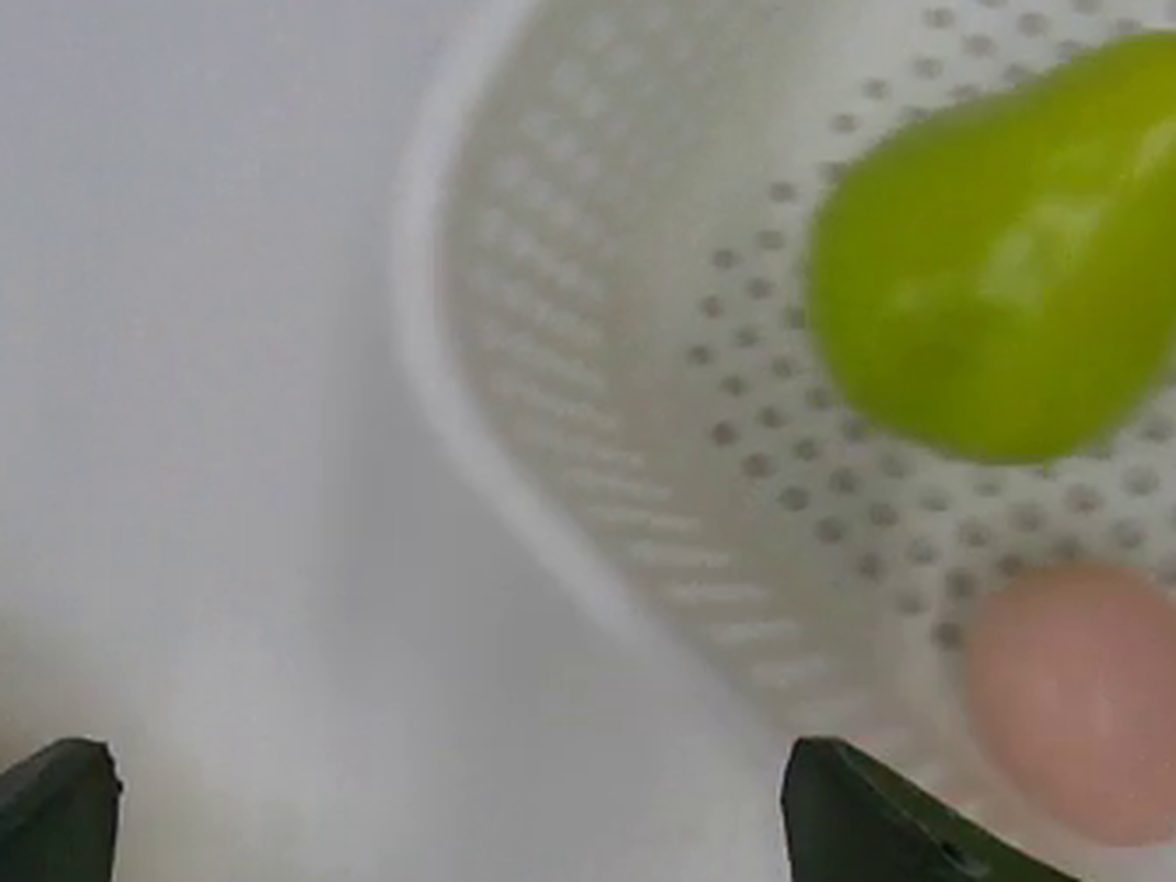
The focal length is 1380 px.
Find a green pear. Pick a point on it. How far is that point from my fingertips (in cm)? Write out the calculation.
Where the fingertips would meet: at (448, 765), depth ~ 14.9 cm
Green pear: at (1037, 243), depth ~ 25.2 cm
Ahead = object depth - fingertip depth = 25.2 - 14.9 = 10.3 cm
Right of the fingertips ~ 10.6 cm
Down from the fingertips ~ -8.2 cm
Total distance = sqrt(ahead**2 + right**2 + down**2) = sqrt(10.3**2 + 10.6**2 + (-8.2)**2) = 16.9 cm
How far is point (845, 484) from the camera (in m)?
0.325
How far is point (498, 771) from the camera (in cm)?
35.2
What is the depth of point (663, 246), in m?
0.341
